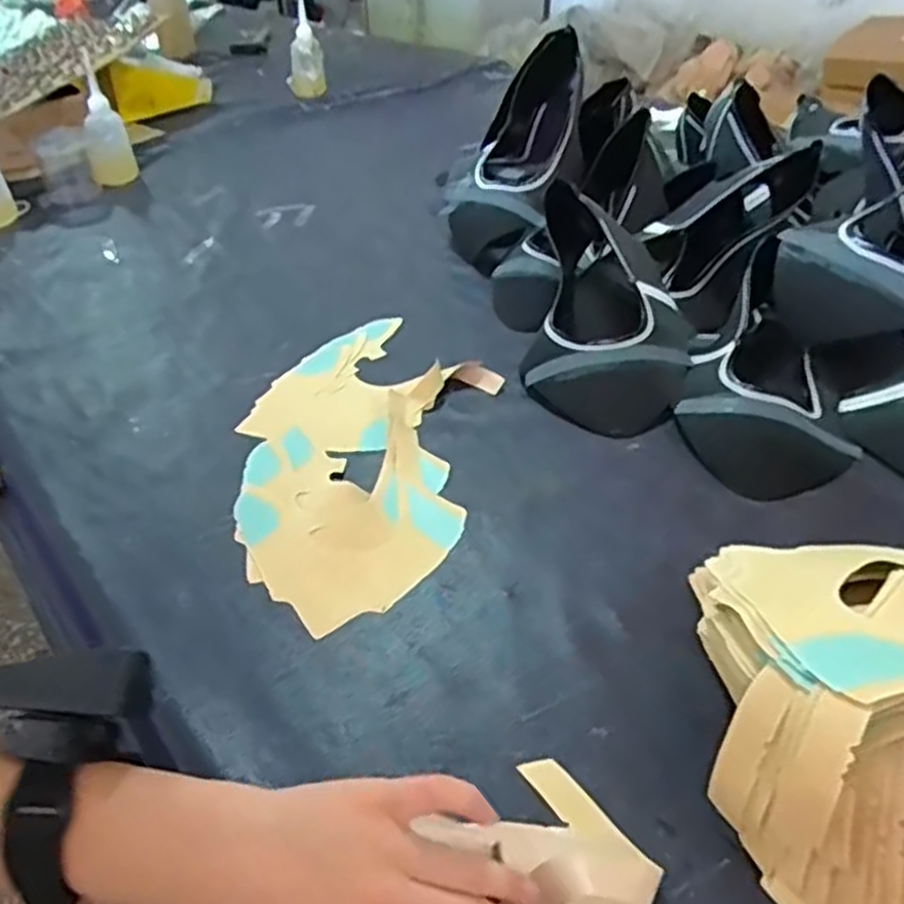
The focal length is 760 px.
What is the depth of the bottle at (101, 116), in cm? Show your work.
Endpoints: (80, 48), (123, 186)
Real span ~ 22.3 cm
Span in pixels = sqrt((123 - 80)**2 + (186 - 48)**2) = 145 px
Distance = focal length * real span / span in pixels = 760 * 22.3 / 145 = 116.9 cm
